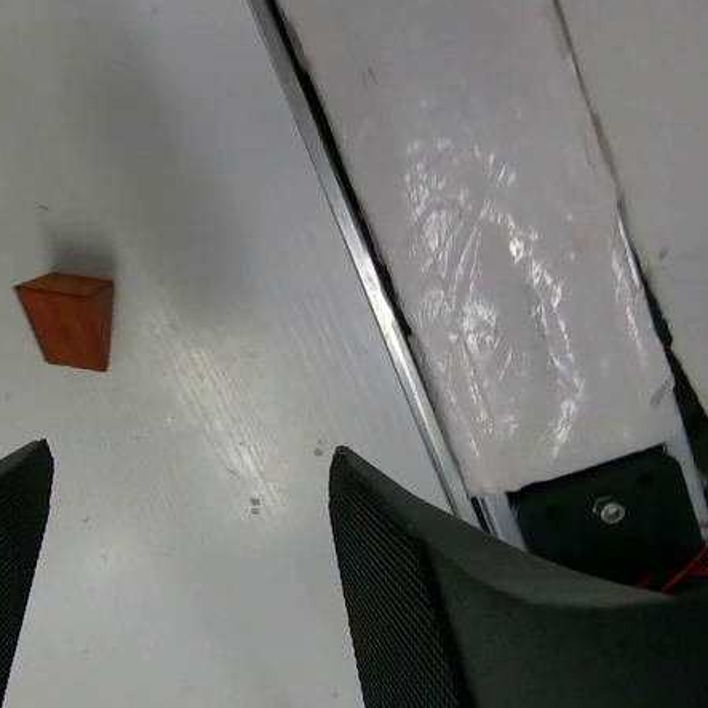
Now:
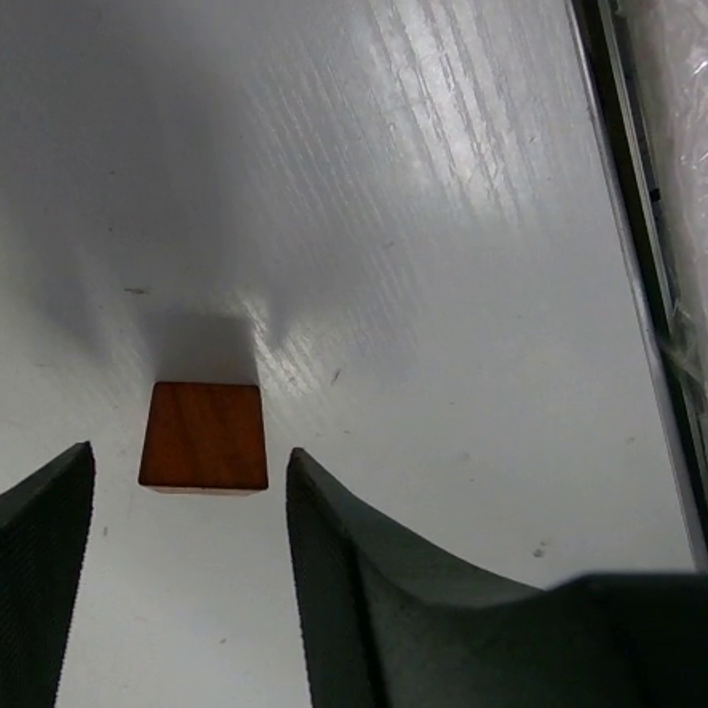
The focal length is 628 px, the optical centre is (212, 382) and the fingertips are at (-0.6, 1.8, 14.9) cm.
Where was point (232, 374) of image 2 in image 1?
[97, 270]
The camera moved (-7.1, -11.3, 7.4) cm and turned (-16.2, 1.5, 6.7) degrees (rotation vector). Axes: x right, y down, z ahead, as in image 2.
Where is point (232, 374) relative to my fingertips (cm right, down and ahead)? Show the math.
In image 1: (97, 270)
Lens distortion: small
Without the rotation = (97, 270) rotated by (16.2, -1.5, -6.7) degrees = (43, 88)
Shift in y = 88 - 374 = -286 px
Pixels from centre = 88 - 382 = -294 px
Depth = (focal length * move down - pixels from centre * move ahead) / shift = (628 * (-11.3) - (-294) * 7.4) / (-286) = (-7096.4 - (-2175.6)) / (-286) = -4920.8 / (-286) = 17.2 cm
Right of the camera = (x - centre x) * depth / focal length = (232 - 212) * 17.2 / 628 = 0.5 cm
Down from the camera = (y - centre y) * depth / focal length = (374 - 382) * 17.2 / 628 = -0.2 cm
Offset = (right, down, depth) - fingertips = (0.5, -0.2, 17.2) - (-0.6, 1.8, 14.9) = (1.1, -2.0, 2.3) cm
Between the fingers? no
